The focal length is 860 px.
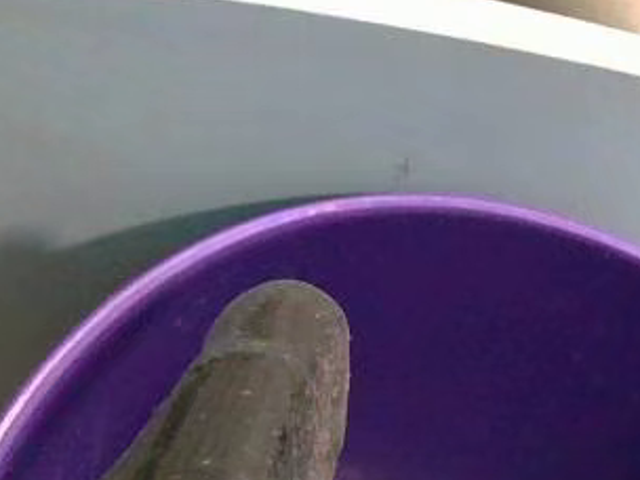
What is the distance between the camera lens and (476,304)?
293 millimetres

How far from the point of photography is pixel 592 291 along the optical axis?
290 millimetres

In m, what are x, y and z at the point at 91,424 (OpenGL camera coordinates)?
(-0.055, -0.046, -0.219)

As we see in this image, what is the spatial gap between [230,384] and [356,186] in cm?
21.0

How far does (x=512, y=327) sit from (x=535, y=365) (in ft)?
0.07

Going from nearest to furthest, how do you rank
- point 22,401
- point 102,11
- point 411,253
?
point 22,401
point 102,11
point 411,253

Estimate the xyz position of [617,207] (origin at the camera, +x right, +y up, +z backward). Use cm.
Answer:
(11.2, 1.2, -31.0)

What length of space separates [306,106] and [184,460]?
201mm

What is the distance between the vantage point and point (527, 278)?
28.9 cm

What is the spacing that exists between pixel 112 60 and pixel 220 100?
31 mm

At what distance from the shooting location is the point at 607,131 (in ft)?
0.93

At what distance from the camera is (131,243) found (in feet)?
0.92

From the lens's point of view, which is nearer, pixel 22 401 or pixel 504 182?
pixel 22 401

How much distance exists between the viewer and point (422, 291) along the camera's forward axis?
0.28 m

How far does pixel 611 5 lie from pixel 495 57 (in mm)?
357

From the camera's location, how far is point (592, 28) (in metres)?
0.28

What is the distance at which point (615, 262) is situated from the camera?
0.28m

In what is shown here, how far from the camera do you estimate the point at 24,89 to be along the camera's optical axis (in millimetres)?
239

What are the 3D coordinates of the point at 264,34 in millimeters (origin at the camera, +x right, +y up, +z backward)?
(-15, 56, -241)

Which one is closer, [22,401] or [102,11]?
[22,401]

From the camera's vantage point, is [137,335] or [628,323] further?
[628,323]

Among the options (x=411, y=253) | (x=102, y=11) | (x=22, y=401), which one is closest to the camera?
(x=22, y=401)

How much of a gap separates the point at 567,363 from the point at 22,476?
190 mm
